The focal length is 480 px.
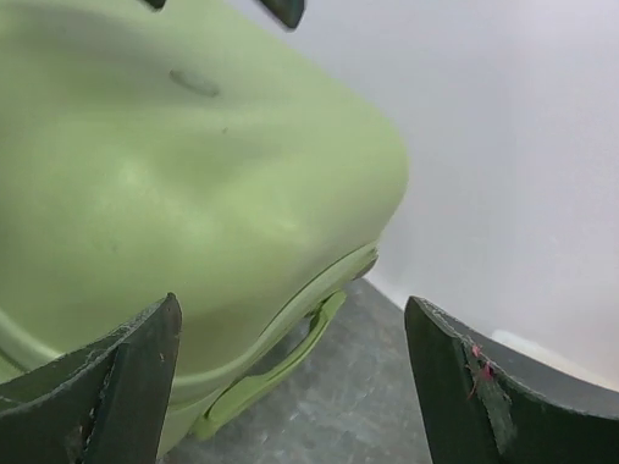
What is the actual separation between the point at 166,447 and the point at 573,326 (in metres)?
0.527

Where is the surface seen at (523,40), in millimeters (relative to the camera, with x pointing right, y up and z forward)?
(243, 217, 550)

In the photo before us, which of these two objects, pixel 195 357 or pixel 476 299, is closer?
pixel 195 357

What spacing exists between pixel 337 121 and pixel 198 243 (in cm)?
18.6

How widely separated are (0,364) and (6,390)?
158 millimetres

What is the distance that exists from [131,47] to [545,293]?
0.552 m

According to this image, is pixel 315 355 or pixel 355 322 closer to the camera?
pixel 315 355

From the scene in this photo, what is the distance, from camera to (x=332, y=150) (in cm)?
30.5

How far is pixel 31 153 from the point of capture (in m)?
0.189

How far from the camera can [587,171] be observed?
1.809 feet

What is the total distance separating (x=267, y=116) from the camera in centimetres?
27.8

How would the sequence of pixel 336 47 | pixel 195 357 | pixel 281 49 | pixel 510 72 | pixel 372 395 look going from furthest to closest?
1. pixel 336 47
2. pixel 510 72
3. pixel 372 395
4. pixel 281 49
5. pixel 195 357

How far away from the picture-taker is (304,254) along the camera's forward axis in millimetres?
243

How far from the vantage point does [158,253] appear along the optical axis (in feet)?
0.627

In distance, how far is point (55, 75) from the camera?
209mm

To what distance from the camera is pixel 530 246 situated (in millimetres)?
598

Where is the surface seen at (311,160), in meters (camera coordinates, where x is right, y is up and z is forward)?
(0.001, 0.040, 0.272)

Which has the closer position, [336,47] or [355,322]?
[355,322]

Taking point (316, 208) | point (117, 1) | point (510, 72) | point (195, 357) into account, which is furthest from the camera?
point (510, 72)

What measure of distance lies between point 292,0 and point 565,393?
0.172m

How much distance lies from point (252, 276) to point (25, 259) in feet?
0.305

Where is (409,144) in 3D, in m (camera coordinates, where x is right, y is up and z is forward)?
(0.131, 0.114, 0.631)

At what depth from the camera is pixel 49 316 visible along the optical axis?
0.635 feet
